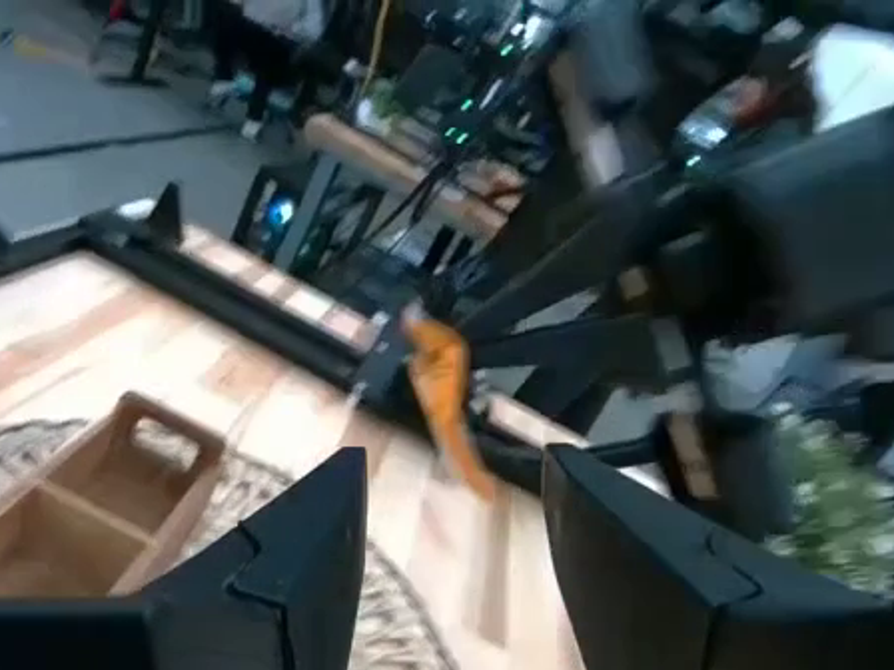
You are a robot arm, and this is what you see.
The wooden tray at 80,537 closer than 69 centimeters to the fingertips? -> yes
